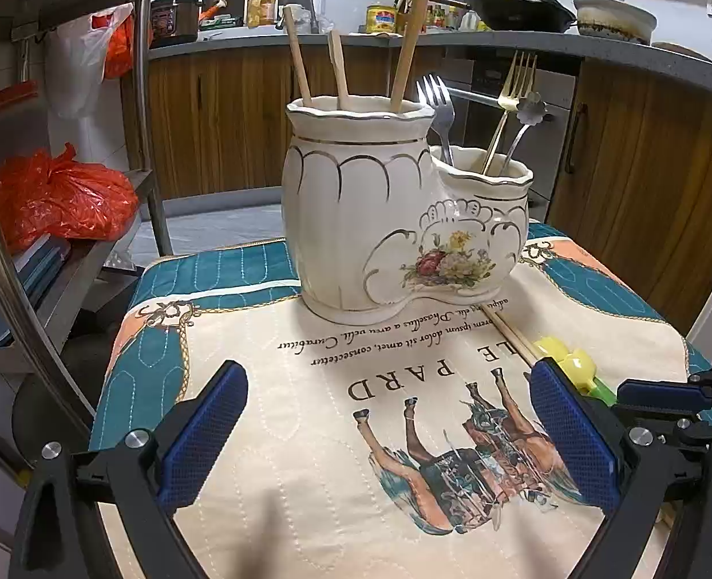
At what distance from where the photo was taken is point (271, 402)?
0.579 ft

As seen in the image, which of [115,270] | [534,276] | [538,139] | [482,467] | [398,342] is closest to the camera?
[482,467]

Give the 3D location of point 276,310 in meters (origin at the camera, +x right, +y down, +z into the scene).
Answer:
(-0.054, 0.015, 0.235)

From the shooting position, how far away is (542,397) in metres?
0.099

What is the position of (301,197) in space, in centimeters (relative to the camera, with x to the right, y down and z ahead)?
(-2.9, -4.8, 18.0)

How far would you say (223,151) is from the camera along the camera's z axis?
138.5 centimetres

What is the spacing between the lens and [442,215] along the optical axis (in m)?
0.200

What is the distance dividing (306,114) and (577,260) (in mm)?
292

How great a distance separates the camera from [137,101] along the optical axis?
21.97 inches

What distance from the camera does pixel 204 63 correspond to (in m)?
1.129

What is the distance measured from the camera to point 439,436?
16.1cm

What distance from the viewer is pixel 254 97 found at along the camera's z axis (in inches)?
50.52

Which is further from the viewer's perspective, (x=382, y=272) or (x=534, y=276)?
(x=534, y=276)

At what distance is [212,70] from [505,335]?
1487 millimetres

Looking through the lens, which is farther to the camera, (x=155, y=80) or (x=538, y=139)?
(x=155, y=80)

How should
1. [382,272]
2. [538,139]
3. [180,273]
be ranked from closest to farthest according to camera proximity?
1. [382,272]
2. [180,273]
3. [538,139]

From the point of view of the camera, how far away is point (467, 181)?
19.5 cm

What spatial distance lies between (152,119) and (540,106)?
152.8 centimetres

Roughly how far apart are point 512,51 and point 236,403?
0.921 meters

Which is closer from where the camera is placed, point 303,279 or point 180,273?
point 303,279

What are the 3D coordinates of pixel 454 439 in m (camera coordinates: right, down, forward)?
(0.048, 0.076, 0.160)

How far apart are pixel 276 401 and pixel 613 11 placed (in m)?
1.028

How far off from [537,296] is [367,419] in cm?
17.6
